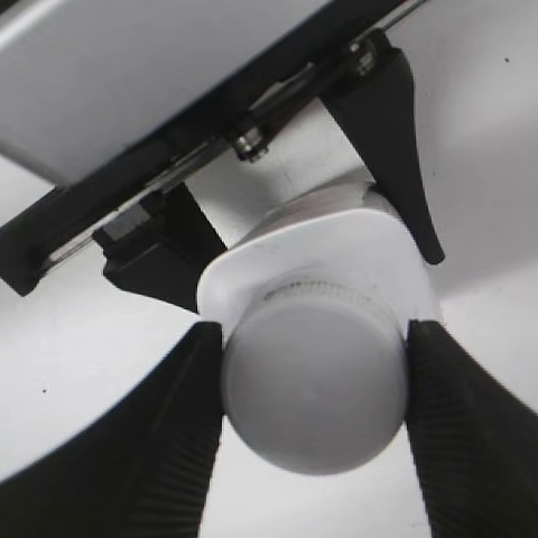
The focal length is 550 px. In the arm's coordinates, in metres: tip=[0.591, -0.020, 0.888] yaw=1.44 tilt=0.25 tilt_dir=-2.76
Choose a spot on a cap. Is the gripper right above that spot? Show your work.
Cap: pixel (314, 393)
Where the gripper would land: (316, 363)
Error right in the image ≈ 0.002 m
Error up in the image ≈ 0.004 m
Image right, in the arm's axes = (cos(yaw), sin(yaw)) = (cos(1.44), sin(1.44)) = (0.130, 0.991)
Image up, in the arm's axes = (-sin(yaw), cos(yaw)) = (-0.991, 0.130)
Move = error right * image right + error up * image up = 0.002 * (0.130, 0.991) + 0.004 * (-0.991, 0.130) = (-0.004, 0.003) m
New position = tip + move = (0.591, -0.020) + (-0.004, 0.003) = (0.587, -0.017) m
Length of the move = sqrt((-0.004)^2 + 0.003^2) = 0.005 m
Lined up (within 0.02 m)? 0.005 < 0.02, so yes
